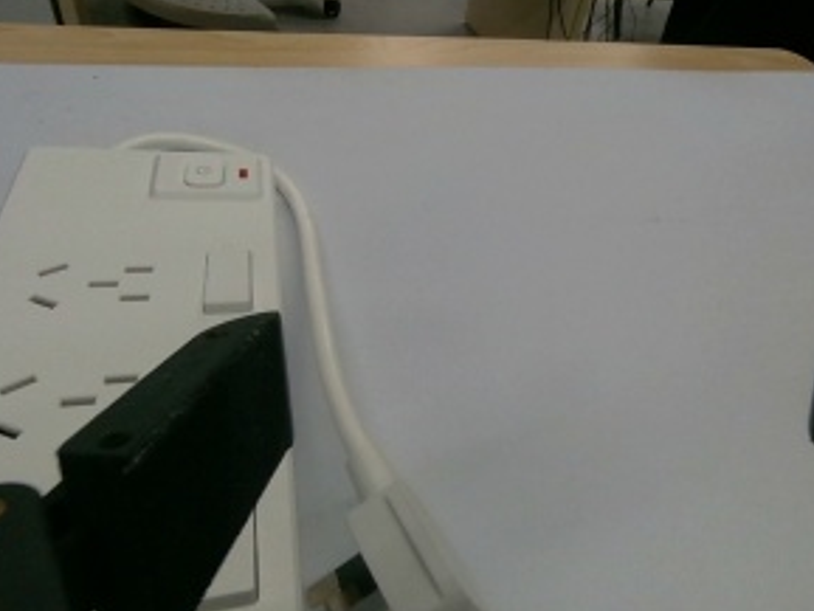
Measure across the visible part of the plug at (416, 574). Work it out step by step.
Actual size ≈ 3.1 cm
Edges: (359, 544), (478, 608)
Size in pixels = sqrt((478 - 359)^2 + (608 - 544)^2) = 135 px
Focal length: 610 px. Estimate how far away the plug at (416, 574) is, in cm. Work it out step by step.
Distance from the camera = focal length * actual size / size in pixels = 610 * 3.1 / 135 = 14.0 cm
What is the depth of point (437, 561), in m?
0.136
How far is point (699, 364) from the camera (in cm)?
25.7
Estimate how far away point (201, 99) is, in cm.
31.8
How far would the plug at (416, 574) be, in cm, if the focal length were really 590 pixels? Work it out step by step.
Distance from the camera = focal length * actual size / size in pixels = 590 * 3.1 / 135 = 13.5 cm
